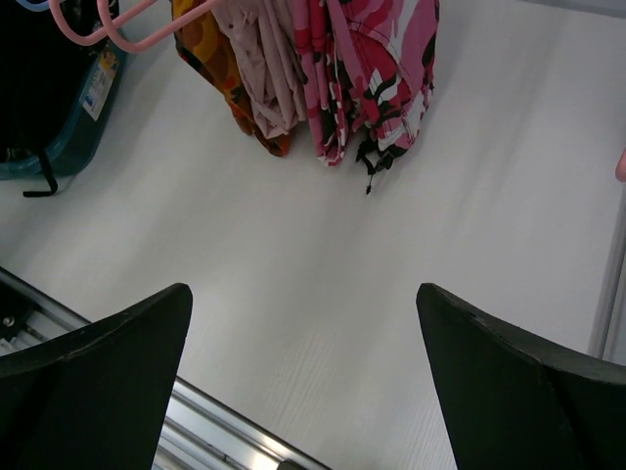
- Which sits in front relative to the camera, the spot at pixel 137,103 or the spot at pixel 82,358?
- the spot at pixel 82,358
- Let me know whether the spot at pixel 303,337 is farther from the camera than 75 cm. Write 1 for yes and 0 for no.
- 0
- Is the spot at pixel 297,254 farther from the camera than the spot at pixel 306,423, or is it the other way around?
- the spot at pixel 297,254
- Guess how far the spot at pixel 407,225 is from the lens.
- approx. 48.9 cm
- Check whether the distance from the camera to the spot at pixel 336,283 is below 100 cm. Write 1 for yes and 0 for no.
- 1
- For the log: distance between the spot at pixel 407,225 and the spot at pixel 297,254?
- approx. 14.5 cm
